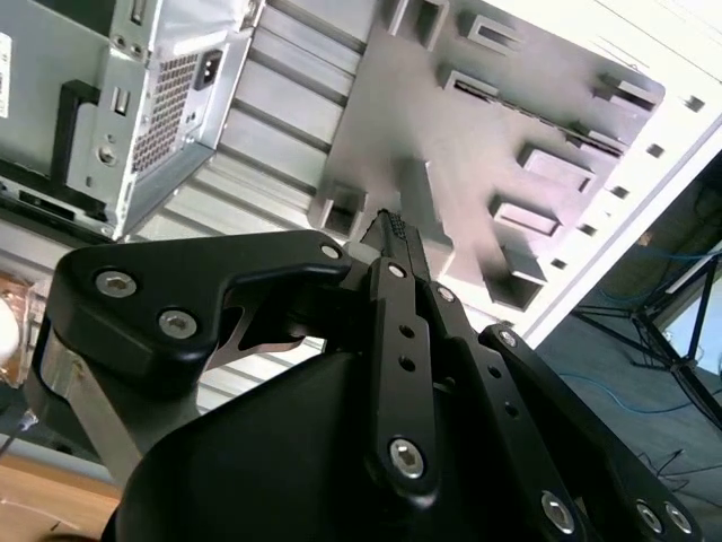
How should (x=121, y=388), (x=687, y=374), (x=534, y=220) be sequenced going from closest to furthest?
(x=121, y=388) → (x=534, y=220) → (x=687, y=374)

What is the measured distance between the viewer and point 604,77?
1.049ft

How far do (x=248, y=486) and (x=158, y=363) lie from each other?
2.4 cm

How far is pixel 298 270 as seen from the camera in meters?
0.105

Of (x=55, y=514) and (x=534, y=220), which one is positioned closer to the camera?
(x=534, y=220)

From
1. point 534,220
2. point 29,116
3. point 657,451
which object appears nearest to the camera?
point 29,116

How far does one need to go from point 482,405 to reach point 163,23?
179mm

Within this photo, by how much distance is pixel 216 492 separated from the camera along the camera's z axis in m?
0.056

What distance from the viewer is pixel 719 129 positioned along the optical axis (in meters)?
0.340

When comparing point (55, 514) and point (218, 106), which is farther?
point (55, 514)

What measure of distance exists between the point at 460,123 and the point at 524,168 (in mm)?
64

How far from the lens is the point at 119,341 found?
0.070m

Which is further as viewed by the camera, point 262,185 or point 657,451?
point 657,451

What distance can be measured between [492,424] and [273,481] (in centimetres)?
4.2

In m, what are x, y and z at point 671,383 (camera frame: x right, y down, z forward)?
(1.146, 0.425, 1.622)

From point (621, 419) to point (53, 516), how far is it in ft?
6.068

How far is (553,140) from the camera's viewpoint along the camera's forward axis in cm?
34.5

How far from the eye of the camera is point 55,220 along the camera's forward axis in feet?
0.714

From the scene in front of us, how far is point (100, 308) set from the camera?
7.1 centimetres

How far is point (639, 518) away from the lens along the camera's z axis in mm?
78

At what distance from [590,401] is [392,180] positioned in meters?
1.674

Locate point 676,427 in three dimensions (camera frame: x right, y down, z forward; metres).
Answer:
(1.253, 0.633, 1.749)

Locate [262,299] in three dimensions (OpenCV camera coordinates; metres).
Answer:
(-0.022, 0.007, 0.102)
